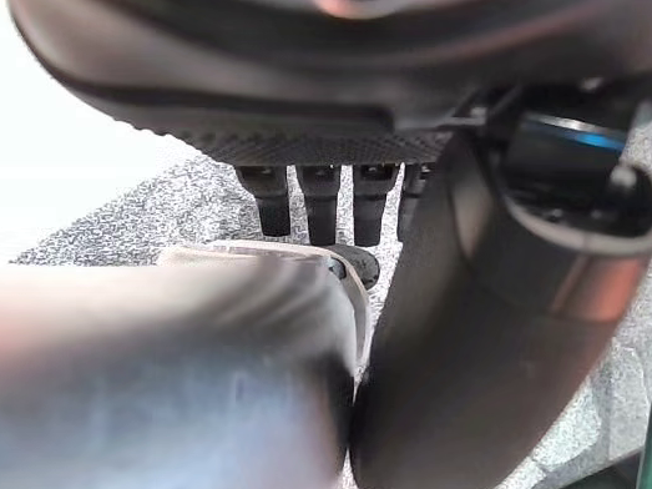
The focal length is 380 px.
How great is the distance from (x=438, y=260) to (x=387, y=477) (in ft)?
0.18

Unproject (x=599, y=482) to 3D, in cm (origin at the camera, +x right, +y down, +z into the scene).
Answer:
(35.9, 31.2, 47.3)

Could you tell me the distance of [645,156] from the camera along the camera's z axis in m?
0.57

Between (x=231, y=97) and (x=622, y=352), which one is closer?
(x=231, y=97)

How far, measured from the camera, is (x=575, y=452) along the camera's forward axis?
500mm

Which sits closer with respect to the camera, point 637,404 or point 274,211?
point 274,211

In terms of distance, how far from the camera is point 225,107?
0.197ft

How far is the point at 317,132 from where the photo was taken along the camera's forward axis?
0.217 feet

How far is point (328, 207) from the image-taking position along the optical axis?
0.19m

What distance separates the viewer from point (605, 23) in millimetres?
45

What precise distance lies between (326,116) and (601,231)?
4.0 centimetres

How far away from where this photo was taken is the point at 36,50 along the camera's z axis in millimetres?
52

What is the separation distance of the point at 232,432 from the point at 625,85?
75 millimetres

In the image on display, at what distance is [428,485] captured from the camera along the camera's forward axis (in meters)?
0.08

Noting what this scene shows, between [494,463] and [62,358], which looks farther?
[494,463]

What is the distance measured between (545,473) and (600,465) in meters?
0.08

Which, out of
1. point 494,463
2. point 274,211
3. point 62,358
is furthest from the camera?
point 274,211

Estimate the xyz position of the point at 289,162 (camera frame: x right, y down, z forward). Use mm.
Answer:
(-8, -18, 87)

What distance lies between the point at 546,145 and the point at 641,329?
0.66 m

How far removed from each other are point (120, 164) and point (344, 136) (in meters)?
0.48

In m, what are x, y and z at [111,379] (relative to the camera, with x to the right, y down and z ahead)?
(-0.027, 0.017, 0.048)

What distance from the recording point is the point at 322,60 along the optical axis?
5.0cm

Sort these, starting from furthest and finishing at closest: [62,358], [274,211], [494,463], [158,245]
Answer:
1. [158,245]
2. [274,211]
3. [494,463]
4. [62,358]
